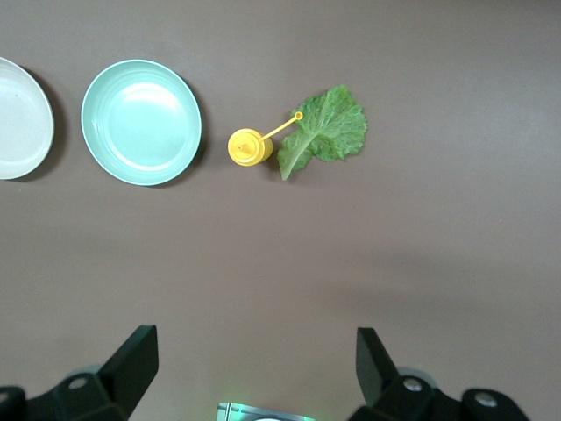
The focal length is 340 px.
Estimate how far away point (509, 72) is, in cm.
53.4
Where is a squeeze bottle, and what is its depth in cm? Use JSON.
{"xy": [247, 147], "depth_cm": 42.4}
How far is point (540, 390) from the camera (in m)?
0.64
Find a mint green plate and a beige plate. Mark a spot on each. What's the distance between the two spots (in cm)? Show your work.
Mint green plate: pixel (140, 122), depth ≈ 56.8 cm
Beige plate: pixel (22, 118), depth ≈ 56.6 cm
Difference across the image ≈ 20.0 cm
Depth difference = 56.8 − 56.6 = 0.2 cm
Total distance = √(difference across the image² + depth difference²) = √(20.0² + 0.2²) = 20.0 cm
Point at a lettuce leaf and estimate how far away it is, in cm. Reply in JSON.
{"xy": [324, 132], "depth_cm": 54.3}
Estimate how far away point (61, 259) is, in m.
0.63
